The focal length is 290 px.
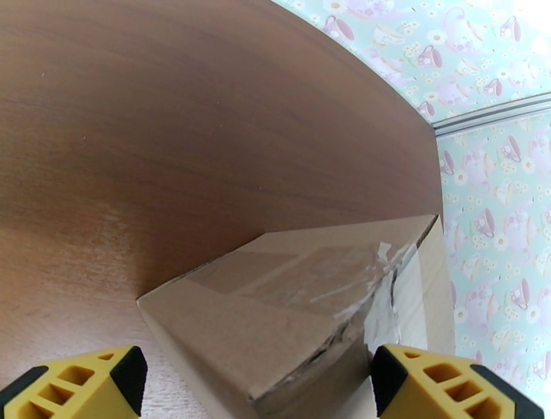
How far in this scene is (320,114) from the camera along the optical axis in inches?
12.99

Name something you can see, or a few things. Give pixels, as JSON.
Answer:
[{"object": "box", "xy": [289, 303]}]

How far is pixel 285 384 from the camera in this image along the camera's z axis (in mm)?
69

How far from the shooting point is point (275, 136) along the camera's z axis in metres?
0.286

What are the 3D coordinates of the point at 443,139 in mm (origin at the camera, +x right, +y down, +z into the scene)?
(474, -199, 620)

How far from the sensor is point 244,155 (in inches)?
10.35

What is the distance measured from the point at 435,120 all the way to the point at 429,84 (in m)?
0.161

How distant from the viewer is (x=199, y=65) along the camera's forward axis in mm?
244

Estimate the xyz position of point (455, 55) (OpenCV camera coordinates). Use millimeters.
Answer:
(363, -299, 373)

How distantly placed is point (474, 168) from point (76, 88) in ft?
2.474

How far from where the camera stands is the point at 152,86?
217 mm

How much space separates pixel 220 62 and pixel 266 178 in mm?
127

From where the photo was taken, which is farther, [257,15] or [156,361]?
[257,15]

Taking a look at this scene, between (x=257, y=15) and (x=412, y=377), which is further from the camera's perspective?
(x=257, y=15)

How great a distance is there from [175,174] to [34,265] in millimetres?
135

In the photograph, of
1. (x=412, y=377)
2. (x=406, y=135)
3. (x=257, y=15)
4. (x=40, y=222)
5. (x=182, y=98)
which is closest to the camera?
(x=412, y=377)

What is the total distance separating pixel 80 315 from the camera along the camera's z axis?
169 millimetres

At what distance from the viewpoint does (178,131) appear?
228 millimetres
